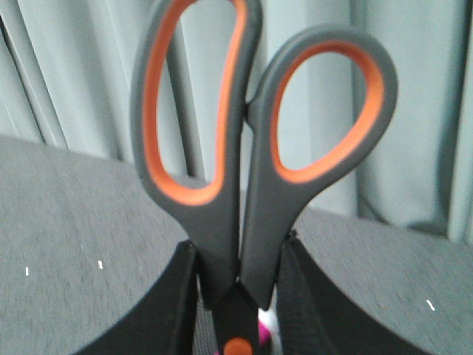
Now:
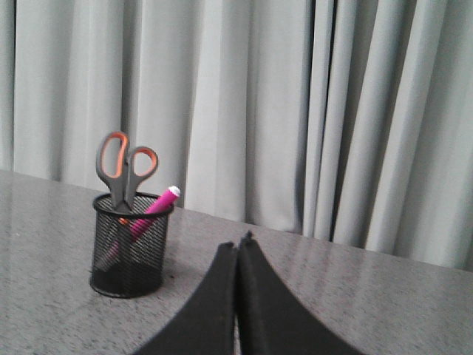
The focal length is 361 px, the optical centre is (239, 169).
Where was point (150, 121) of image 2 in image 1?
[210, 89]
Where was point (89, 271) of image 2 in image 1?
out of view
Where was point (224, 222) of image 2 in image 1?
[328, 221]
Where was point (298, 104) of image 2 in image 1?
[449, 40]
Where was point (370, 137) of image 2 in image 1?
out of view
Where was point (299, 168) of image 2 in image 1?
[443, 138]
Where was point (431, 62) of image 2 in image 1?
out of view
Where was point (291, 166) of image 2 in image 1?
[430, 137]
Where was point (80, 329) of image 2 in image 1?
out of view
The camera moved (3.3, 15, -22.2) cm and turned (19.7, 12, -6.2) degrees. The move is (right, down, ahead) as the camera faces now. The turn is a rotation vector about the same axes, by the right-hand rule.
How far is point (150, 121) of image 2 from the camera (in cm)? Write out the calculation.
In image 1: (210, 89)
Lens distortion: small
Without the rotation = (210, 89) rotated by (-19.7, -12, 6.2) degrees = (134, 207)
Disparity in y = 207 − 121 = 86 px
Pixels from centre = 207 − 169 = 38 px
Depth = (focal length × move down − pixels from centre × move ahead) ÷ disparity = (361 × 15 − 38 × (-22.2)) ÷ 86 = (5415 − (-843.6)) ÷ 86 = 6258.6 ÷ 86 = 72.8 cm
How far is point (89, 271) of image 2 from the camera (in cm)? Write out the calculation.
In image 1: out of view, so can't triangulate
Depth by eye ≈ 44.3 cm
